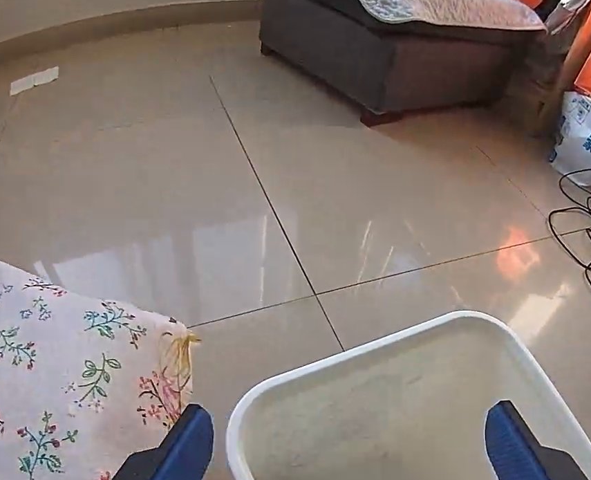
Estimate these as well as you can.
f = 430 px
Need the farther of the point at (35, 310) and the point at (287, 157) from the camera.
point at (287, 157)
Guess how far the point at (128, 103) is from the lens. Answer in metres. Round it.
0.99
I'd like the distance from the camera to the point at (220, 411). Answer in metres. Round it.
0.49
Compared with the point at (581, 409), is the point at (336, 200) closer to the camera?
No.
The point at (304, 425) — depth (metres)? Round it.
0.29
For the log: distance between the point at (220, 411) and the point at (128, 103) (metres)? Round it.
0.82
